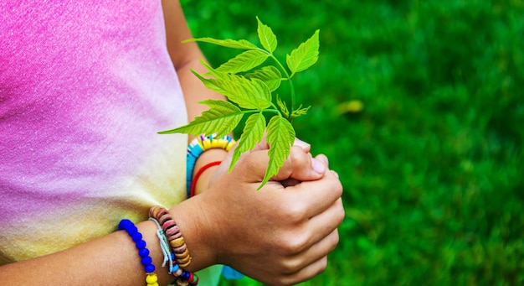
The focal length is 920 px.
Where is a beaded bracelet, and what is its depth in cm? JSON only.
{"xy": [200, 149], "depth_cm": 70.4}
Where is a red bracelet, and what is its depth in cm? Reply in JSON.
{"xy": [199, 174], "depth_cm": 68.6}
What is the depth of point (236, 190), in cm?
61.6
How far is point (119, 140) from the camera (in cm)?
61.5
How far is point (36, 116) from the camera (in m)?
0.576
